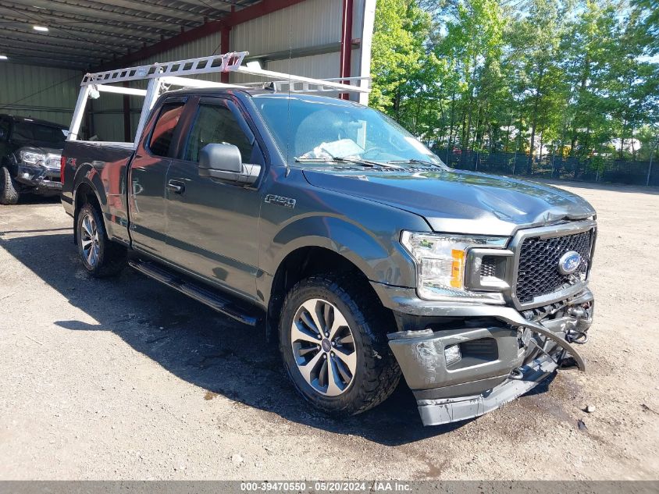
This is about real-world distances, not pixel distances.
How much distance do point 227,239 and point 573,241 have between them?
232 cm

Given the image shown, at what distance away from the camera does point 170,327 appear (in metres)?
4.58

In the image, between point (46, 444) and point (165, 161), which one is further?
point (165, 161)

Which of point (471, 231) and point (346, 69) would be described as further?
point (346, 69)

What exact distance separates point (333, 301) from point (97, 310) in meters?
2.97

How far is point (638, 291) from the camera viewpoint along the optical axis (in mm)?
6153

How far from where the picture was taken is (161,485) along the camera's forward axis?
2.53 meters

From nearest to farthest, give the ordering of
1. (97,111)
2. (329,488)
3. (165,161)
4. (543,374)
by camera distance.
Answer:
(329,488)
(543,374)
(165,161)
(97,111)

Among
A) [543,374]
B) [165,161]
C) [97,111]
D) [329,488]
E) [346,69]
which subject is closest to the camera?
[329,488]

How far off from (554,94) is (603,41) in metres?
5.15

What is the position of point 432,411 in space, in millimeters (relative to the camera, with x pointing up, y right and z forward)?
(-858, 539, 2664)

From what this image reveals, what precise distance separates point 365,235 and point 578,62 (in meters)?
37.4

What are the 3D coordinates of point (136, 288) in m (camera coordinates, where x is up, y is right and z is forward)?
(-0.46, -2.15, 5.69)

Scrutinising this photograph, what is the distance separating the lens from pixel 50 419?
3.05 meters

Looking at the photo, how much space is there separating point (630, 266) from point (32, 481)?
7.66 m

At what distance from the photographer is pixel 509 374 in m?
2.78

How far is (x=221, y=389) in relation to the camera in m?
3.51

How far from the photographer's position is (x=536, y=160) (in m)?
33.5

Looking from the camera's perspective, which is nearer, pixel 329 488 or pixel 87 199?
pixel 329 488

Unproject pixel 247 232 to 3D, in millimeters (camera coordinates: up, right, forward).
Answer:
(98, -575, 3567)

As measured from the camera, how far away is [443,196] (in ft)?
9.23

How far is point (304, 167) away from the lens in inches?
136

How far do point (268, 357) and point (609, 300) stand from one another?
404 cm
